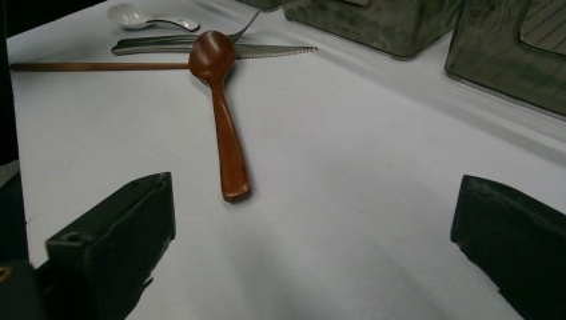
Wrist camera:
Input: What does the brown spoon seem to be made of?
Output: The brown spoon seems to be made of wood.
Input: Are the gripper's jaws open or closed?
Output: The gripper's jaws are open, with a wide gap between them.
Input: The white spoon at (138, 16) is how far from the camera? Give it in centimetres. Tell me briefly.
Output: It's about 34.5 cm away.
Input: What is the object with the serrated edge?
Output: It is a knife.
